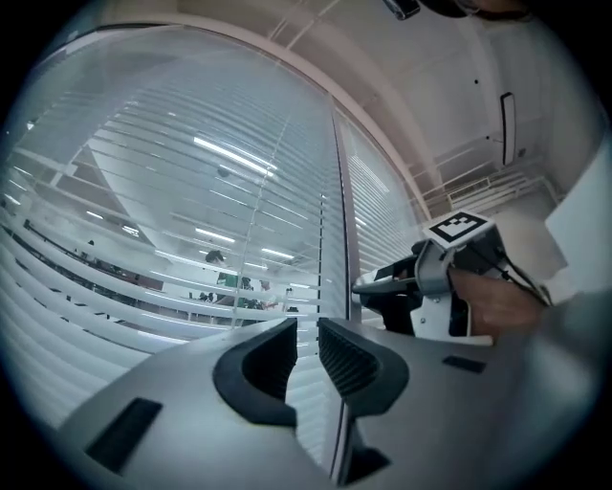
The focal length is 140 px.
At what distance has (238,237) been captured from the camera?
17.2 centimetres

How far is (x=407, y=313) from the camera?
132 mm

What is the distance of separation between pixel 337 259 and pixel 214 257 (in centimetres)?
18.7

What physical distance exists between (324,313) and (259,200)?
0.649 ft

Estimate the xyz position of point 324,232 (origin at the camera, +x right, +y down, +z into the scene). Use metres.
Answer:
(0.032, -0.023, 0.258)

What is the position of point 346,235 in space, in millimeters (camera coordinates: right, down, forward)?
(72, -16, 252)

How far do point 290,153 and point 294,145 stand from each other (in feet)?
0.10

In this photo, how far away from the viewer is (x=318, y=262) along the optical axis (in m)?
0.23

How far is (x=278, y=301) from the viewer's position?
6.76 inches

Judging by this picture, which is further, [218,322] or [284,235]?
[284,235]

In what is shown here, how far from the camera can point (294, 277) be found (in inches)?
8.00

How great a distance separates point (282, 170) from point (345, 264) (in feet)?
0.65

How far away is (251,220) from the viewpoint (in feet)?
0.61

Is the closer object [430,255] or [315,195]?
[430,255]

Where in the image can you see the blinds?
(190, 190)

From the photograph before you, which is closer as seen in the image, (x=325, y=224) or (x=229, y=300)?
(x=229, y=300)

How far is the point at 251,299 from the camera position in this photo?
6.17 inches

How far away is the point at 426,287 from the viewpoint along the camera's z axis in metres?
0.10
